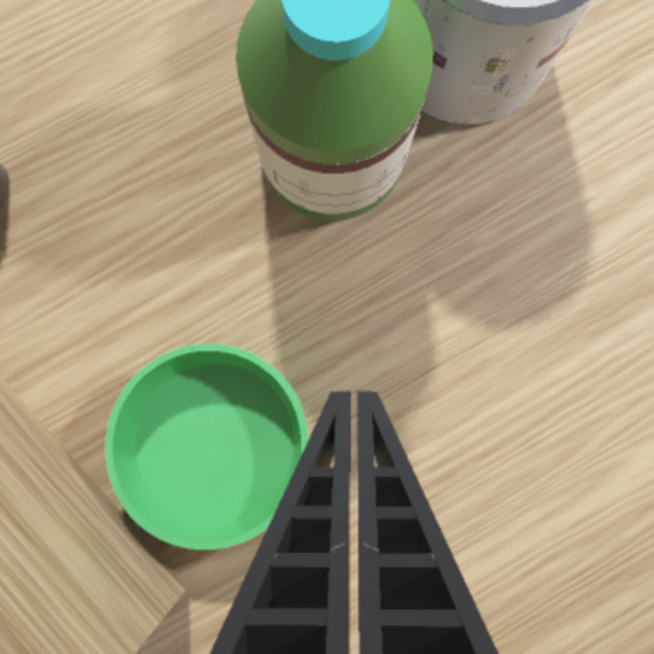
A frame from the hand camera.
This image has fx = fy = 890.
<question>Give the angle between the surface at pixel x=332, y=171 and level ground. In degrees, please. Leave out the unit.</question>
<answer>90</answer>
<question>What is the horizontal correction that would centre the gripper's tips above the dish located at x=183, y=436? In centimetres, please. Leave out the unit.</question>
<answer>5.2</answer>
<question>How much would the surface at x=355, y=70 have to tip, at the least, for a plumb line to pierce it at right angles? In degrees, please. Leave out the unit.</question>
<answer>58</answer>
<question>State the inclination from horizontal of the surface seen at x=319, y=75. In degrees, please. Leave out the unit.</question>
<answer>58</answer>
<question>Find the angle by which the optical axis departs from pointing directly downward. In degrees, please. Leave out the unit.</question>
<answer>5</answer>
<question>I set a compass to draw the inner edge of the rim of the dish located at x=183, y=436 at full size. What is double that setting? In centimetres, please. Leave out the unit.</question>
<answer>7.4</answer>
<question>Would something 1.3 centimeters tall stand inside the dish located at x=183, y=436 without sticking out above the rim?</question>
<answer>yes</answer>
